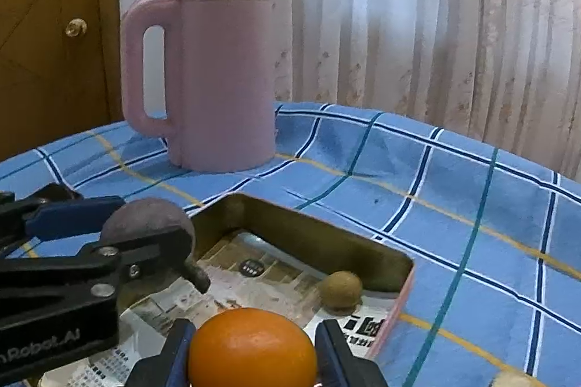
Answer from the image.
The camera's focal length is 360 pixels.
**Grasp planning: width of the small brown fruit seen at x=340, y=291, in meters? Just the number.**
0.028

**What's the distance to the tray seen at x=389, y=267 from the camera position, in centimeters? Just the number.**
21.6

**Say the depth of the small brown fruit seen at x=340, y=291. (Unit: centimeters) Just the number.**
21.8

